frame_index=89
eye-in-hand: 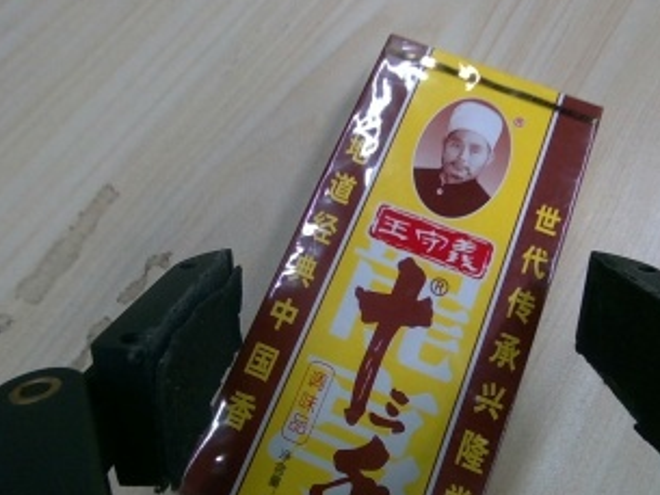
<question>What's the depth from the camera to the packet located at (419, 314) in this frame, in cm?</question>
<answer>Estimated at 10.7 centimeters.</answer>
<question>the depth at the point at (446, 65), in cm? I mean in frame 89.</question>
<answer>That's 12.0 centimeters.</answer>
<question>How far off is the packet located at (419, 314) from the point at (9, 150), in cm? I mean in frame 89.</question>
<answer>Around 13.4 centimeters.</answer>
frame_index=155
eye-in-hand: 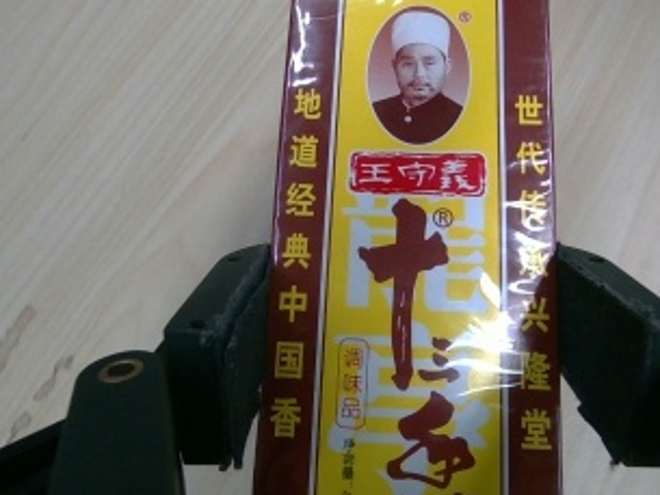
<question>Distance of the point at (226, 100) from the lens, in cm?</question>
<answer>20.3 centimeters or so.</answer>
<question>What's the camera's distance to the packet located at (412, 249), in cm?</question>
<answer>I'd estimate 8.4 centimeters.</answer>
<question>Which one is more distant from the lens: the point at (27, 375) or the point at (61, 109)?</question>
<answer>Probably the point at (61, 109).</answer>
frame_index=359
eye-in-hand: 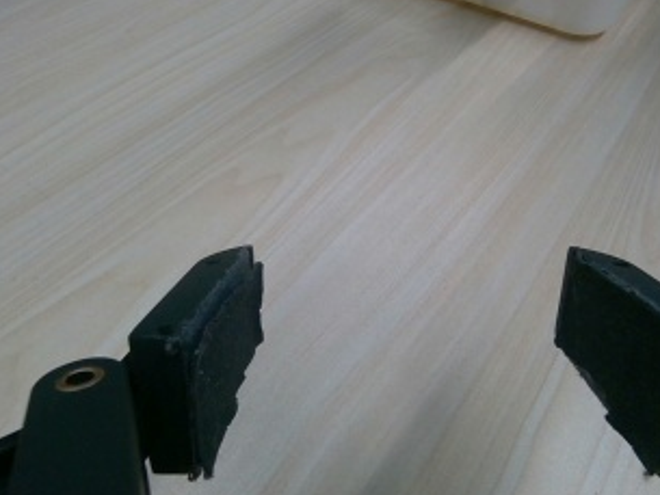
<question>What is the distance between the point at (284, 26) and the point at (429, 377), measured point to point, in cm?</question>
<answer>approx 26.5 centimeters</answer>
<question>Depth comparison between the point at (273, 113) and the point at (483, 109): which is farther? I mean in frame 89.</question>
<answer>The point at (273, 113) is more distant.</answer>
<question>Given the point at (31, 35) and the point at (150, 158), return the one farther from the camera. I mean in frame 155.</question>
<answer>The point at (31, 35).</answer>
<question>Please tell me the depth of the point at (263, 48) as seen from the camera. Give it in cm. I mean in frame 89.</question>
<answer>Its depth is about 15.5 centimeters.</answer>
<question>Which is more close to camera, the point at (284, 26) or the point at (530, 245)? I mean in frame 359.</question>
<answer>Should be the point at (530, 245).</answer>
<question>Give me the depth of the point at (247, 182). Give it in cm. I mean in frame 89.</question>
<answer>About 14.3 centimeters.</answer>
